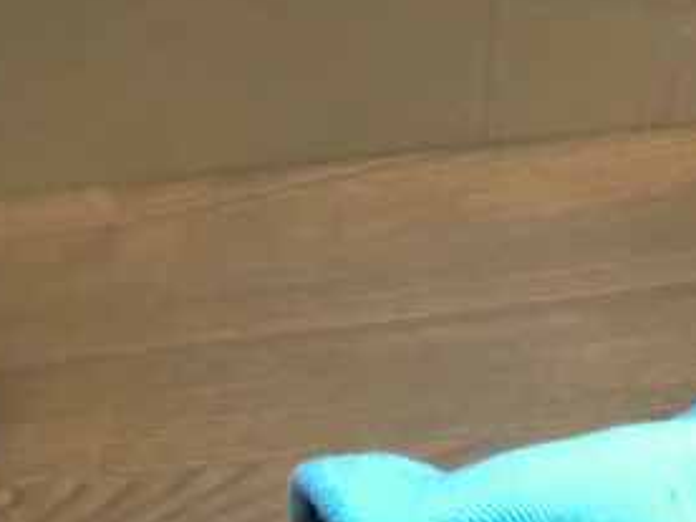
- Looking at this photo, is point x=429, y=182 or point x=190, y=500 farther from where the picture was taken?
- point x=429, y=182
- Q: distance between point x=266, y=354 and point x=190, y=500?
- about 4.1 inches
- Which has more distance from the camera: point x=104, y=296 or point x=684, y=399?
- point x=104, y=296
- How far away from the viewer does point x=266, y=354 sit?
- about 20.3 inches
